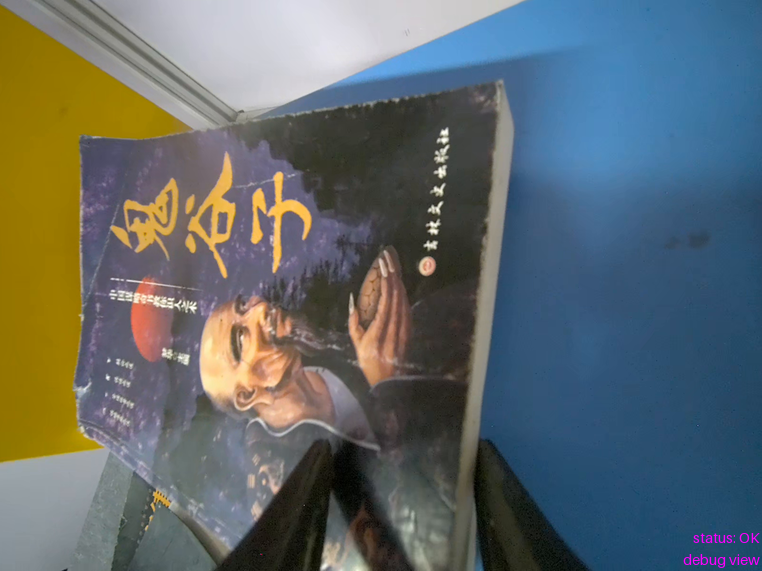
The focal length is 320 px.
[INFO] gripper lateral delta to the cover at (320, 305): Left by 2cm
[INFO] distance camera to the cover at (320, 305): 10cm
